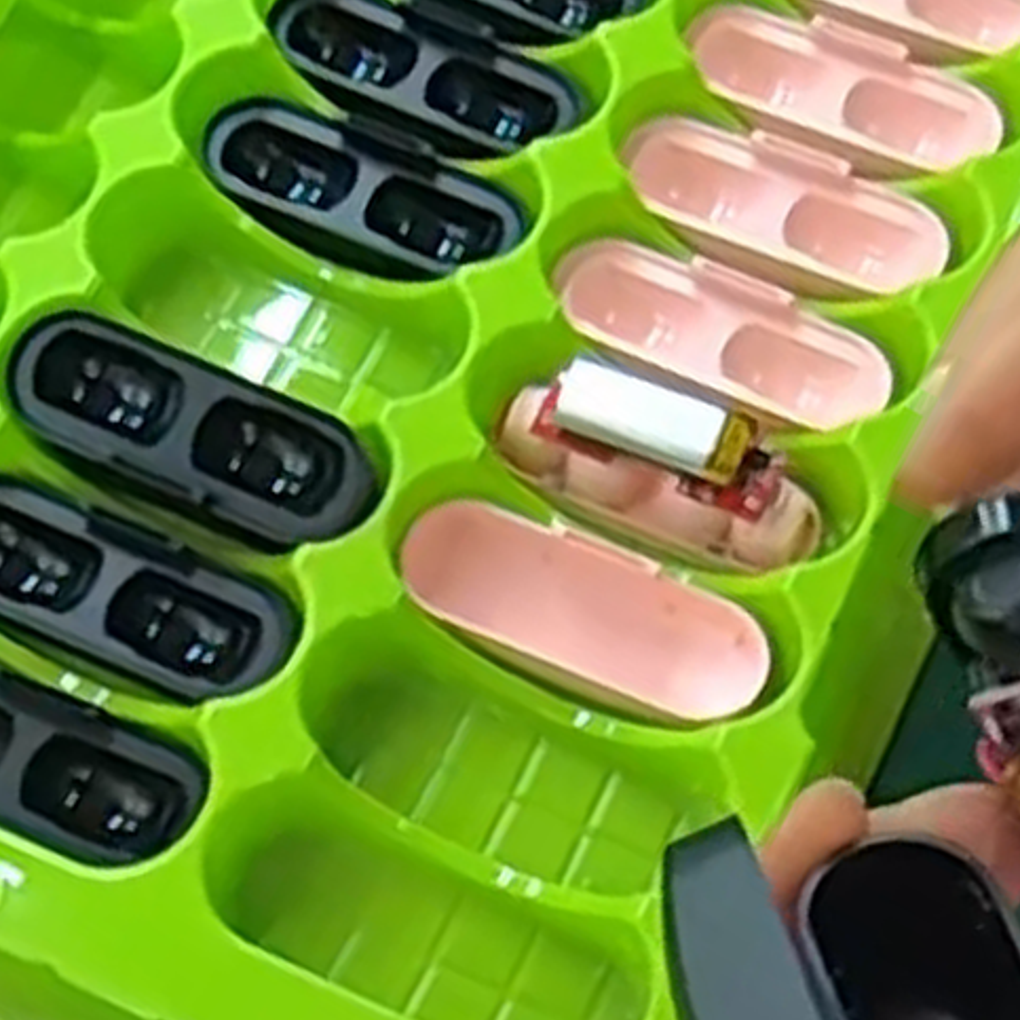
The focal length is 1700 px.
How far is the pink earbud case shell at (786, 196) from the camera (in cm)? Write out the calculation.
Opposite edges: (624, 144), (933, 278)
Physical size ~ 6.5 cm
Apparent size = sqrt((933 - 624)**2 + (278 - 144)**2) = 337 px
Distance from the camera = focal length * physical size / apparent size = 1700 * 6.5 / 337 = 32.8 cm
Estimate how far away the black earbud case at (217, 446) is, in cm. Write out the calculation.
Opposite edges: (10, 356), (370, 511)
Physical size ~ 6.8 cm
Apparent size = sqrt((370 - 10)**2 + (511 - 356)**2) = 392 px
Distance from the camera = focal length * physical size / apparent size = 1700 * 6.8 / 392 = 29.5 cm
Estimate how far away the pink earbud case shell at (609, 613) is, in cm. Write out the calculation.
Opposite edges: (403, 535), (761, 696)
Physical size ~ 6.8 cm
Apparent size = sqrt((761 - 403)**2 + (696 - 535)**2) = 393 px
Distance from the camera = focal length * physical size / apparent size = 1700 * 6.8 / 393 = 29.4 cm
